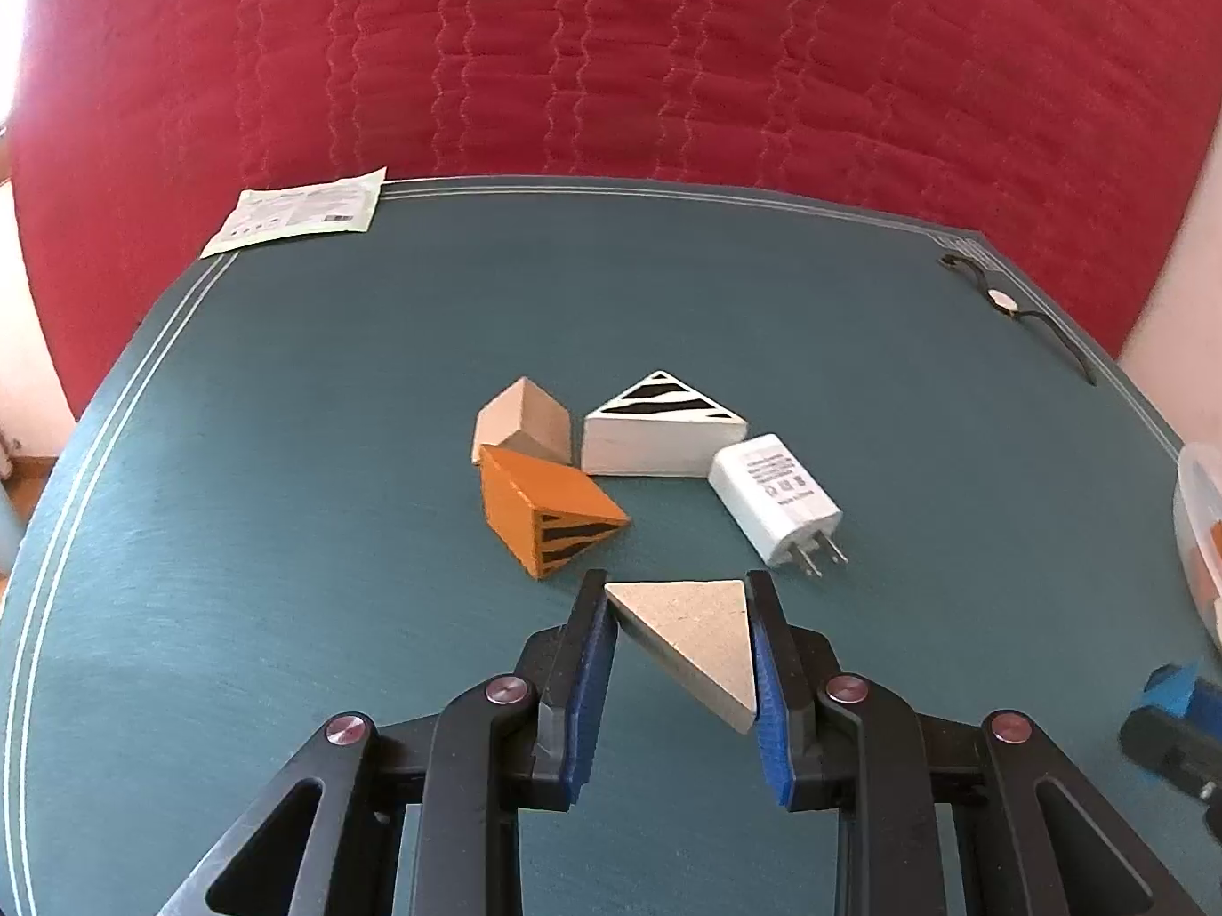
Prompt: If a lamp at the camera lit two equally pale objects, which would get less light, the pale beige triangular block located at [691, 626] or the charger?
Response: The charger

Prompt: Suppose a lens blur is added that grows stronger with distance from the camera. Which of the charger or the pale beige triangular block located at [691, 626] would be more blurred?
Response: The charger

